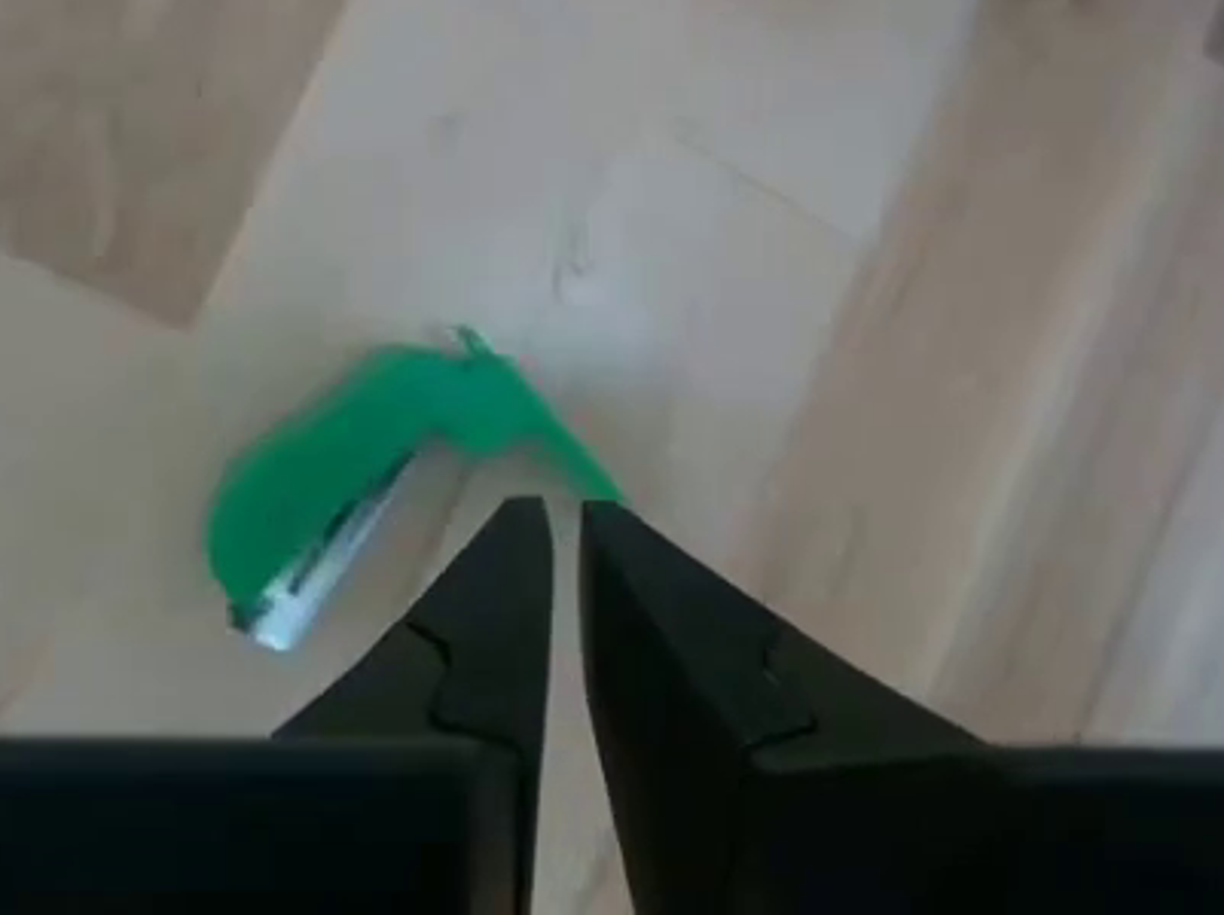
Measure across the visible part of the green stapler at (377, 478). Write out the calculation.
True span ≈ 4.9 cm
Edge pixels: (209, 556), (544, 402)
Span in pixels = sqrt((544 - 209)^2 + (556 - 402)^2) = 369 px
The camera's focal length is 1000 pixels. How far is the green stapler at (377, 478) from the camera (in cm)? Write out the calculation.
Depth = focal length * true span / span in pixels = 1000 * 4.9 / 369 = 13.3 cm
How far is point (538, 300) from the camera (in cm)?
14.3
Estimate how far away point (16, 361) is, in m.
0.126
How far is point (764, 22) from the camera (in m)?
0.149
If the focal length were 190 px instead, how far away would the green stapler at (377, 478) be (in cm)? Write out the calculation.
Depth = focal length * true span / span in pixels = 190 * 4.9 / 369 = 2.5 cm
